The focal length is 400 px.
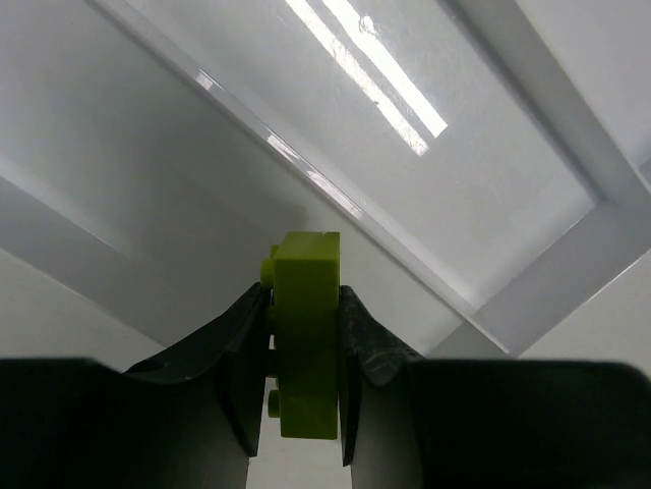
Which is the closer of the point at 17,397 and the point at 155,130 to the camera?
the point at 17,397

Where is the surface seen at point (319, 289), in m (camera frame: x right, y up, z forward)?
(0.001, -0.012, 0.121)

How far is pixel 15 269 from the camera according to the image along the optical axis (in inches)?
6.49

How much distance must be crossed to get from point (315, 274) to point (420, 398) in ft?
0.279

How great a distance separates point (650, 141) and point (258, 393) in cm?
19.2

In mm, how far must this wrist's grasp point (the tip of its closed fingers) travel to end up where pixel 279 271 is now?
31

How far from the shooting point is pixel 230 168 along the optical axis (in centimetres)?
15.6

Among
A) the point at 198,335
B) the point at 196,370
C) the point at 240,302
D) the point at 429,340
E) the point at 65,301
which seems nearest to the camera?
the point at 196,370

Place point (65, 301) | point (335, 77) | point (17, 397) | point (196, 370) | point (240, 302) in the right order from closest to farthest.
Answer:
point (17, 397)
point (196, 370)
point (240, 302)
point (335, 77)
point (65, 301)

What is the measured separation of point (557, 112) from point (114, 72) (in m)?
0.168

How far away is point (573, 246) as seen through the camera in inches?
7.03

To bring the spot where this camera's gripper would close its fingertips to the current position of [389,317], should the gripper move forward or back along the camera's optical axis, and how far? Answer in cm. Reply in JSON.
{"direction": "forward", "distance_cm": 4.3}

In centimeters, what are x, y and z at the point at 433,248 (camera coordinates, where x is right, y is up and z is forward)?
(5.2, 0.0, 18.0)

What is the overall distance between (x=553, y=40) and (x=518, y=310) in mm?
111

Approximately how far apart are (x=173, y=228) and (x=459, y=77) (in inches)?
5.00

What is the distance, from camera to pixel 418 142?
6.28 inches

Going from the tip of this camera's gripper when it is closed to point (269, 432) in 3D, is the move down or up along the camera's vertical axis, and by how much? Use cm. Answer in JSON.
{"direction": "down", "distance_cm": 8.4}

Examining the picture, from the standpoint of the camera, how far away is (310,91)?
0.147 meters

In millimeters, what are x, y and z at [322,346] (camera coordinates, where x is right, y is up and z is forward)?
(2, -31, 126)

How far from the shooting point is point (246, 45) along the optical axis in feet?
0.456

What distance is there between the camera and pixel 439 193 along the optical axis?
0.556 feet

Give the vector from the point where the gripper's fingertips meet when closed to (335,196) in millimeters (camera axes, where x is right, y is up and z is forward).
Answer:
(12, 38, 14)

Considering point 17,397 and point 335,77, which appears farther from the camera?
point 335,77

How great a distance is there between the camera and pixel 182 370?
0.071 m

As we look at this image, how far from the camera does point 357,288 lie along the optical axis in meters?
0.184

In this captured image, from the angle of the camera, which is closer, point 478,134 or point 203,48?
point 203,48

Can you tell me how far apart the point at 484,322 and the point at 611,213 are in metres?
0.073
